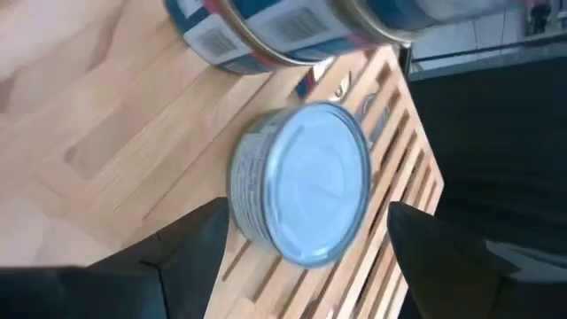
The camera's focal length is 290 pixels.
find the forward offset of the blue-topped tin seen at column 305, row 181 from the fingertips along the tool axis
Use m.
0.03 meters

